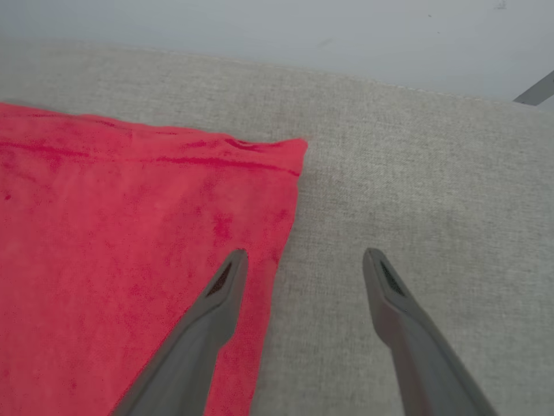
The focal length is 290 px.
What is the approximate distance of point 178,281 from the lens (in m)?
0.153

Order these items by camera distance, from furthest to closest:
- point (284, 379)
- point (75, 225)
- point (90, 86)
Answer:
1. point (90, 86)
2. point (75, 225)
3. point (284, 379)

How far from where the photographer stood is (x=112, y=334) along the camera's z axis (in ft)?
0.475

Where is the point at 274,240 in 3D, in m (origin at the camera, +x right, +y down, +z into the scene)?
(-0.001, 0.018, 0.159)

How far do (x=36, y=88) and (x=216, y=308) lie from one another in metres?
0.206

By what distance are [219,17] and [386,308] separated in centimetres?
29.3

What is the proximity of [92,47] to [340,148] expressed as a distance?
19.1cm

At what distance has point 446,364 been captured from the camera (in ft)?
0.205

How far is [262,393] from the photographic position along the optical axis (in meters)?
0.138

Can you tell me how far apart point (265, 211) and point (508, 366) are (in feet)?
0.516

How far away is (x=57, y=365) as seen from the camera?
5.50 inches

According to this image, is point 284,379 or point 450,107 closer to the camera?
point 284,379

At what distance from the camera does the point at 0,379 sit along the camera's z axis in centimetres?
13.8

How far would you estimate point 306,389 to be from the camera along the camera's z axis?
0.136 metres

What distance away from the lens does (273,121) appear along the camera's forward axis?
17.3cm

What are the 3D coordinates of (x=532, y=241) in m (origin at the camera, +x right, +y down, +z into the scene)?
(0.155, 0.020, 0.159)

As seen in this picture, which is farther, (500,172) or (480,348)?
(500,172)

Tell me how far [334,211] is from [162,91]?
0.431 feet

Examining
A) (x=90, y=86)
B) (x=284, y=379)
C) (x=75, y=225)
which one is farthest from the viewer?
(x=90, y=86)

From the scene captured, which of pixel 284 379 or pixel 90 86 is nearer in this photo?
pixel 284 379

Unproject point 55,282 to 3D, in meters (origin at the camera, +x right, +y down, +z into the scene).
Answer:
(-0.116, 0.039, 0.153)

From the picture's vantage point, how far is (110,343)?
14.3 centimetres

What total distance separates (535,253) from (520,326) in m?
0.045
